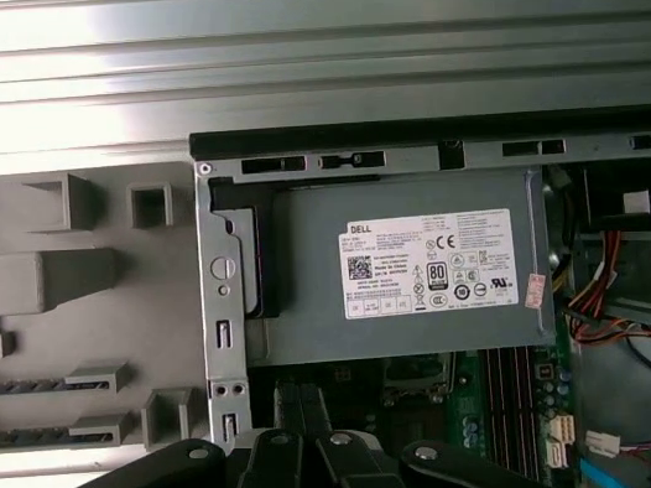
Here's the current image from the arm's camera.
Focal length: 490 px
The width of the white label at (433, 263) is 4.2 centimeters.
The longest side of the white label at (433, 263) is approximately 7.7 centimeters.
